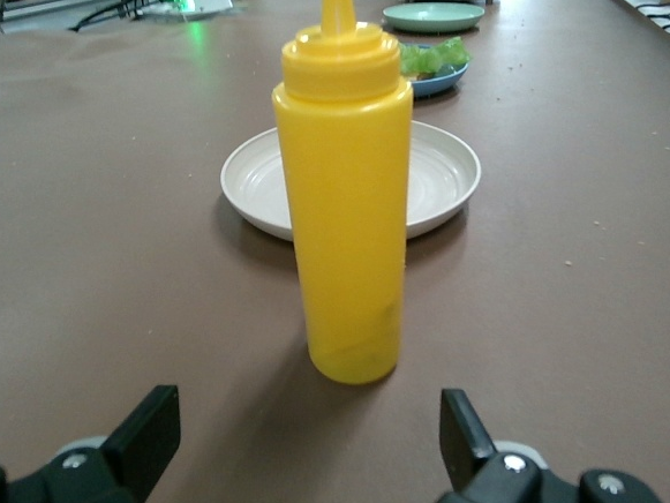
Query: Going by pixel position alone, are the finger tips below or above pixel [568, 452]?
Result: above
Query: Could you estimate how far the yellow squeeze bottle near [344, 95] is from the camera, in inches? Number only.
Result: 5.1
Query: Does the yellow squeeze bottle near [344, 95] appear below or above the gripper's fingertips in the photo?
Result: above
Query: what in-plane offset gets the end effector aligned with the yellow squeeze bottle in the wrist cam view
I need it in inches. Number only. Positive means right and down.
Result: 0.4, -4.1
